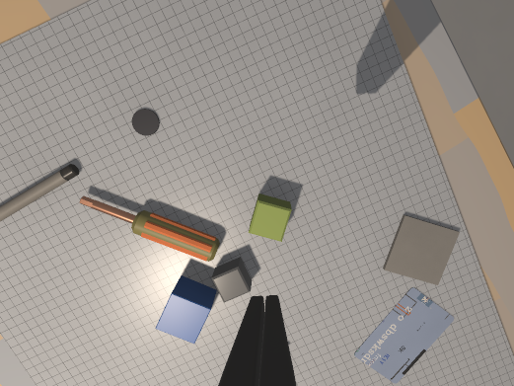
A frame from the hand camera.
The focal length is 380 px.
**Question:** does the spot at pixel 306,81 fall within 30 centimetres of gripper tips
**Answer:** Yes.

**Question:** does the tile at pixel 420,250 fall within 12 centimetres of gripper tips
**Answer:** No.

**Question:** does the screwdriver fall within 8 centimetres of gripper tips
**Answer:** No.

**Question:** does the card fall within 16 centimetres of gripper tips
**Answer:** No.

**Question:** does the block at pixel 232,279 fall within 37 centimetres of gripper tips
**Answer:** Yes.

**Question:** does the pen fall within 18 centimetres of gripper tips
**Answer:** No.

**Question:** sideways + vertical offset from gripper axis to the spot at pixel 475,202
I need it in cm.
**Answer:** 18.0 centimetres right, 0.6 centimetres up.

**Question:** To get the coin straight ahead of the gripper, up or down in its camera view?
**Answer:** Up.

